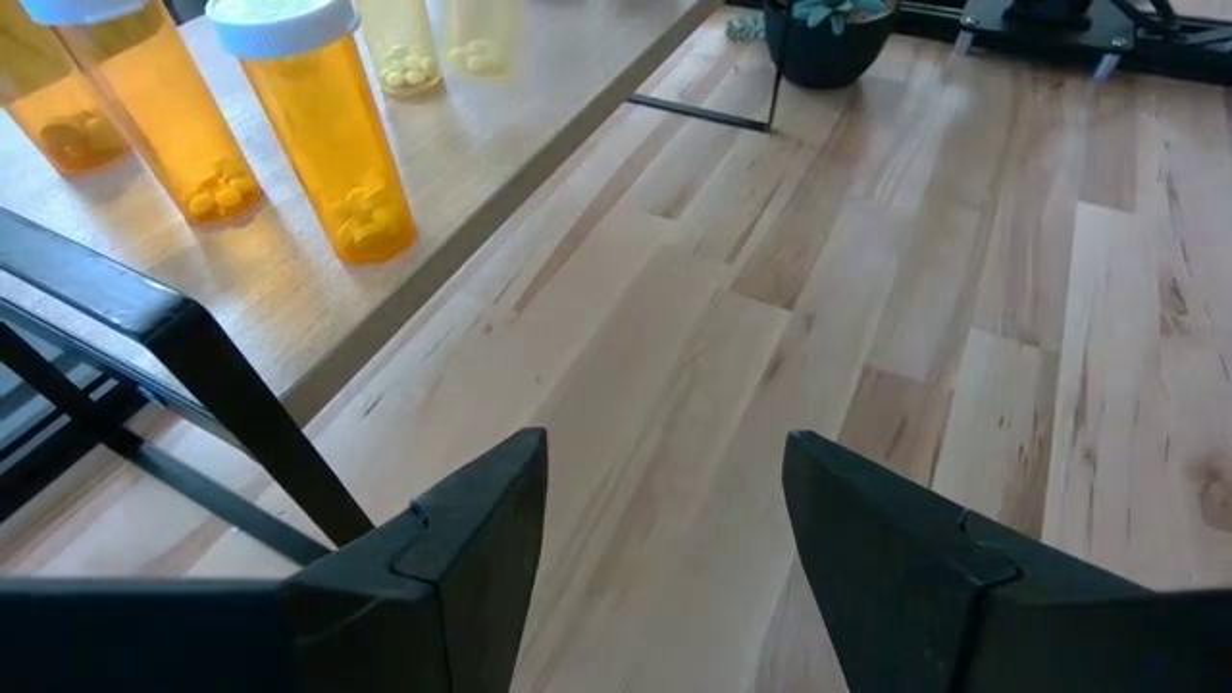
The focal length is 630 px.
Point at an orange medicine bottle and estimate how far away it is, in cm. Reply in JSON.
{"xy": [289, 39], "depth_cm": 13.3}
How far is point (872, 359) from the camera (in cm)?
32.4
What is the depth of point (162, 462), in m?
0.298
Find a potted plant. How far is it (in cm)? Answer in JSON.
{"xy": [844, 54], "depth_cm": 46.4}
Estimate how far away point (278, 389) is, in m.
0.137
